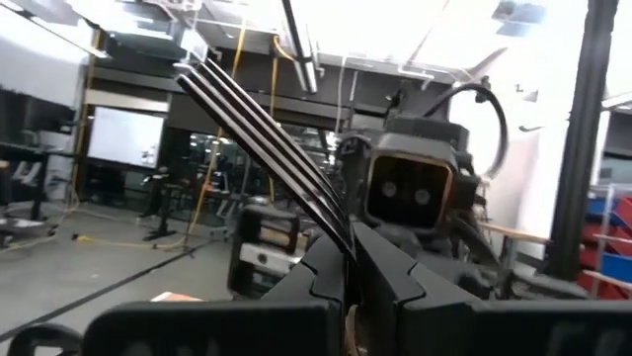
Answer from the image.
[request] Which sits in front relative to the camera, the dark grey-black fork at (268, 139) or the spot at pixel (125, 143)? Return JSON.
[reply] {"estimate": "dark grey-black fork at (268, 139)"}
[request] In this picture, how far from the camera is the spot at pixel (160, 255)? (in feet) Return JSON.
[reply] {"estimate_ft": 11.6}
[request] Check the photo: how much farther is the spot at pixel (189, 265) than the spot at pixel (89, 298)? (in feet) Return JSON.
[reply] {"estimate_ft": 3.5}
